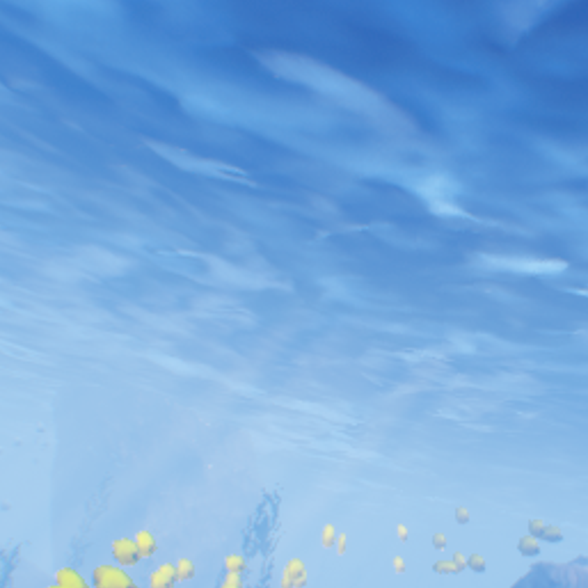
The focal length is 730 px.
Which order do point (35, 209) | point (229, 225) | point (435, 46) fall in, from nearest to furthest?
point (435, 46), point (229, 225), point (35, 209)

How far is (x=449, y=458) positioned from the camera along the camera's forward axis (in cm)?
4019

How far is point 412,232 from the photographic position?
16757 mm

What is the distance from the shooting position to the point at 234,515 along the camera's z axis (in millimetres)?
41593

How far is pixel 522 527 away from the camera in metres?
63.1

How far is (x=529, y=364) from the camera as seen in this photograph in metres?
22.8

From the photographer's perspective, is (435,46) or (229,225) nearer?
(435,46)

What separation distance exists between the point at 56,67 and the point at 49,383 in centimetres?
3238

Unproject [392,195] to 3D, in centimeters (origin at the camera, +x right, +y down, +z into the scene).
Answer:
(215, -197, 1555)

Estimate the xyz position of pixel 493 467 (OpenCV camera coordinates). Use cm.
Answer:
(1150, 1006, 3996)

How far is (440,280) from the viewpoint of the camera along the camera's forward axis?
18.7 m

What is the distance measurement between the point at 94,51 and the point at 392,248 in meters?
7.39

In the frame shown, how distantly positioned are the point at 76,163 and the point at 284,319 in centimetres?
861

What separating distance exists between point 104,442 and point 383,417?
1452 centimetres

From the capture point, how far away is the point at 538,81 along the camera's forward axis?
11.3m

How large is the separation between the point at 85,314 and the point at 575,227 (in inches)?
785

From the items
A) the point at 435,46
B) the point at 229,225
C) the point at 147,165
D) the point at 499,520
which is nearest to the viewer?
the point at 435,46

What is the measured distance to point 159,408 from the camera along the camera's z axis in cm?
3999

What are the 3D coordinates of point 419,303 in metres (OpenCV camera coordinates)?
(3.62, 0.32, 20.41)

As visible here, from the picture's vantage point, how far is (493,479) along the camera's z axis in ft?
142

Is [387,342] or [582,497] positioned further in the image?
[582,497]

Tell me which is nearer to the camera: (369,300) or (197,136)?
(197,136)

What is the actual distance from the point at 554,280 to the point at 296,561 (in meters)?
8.93
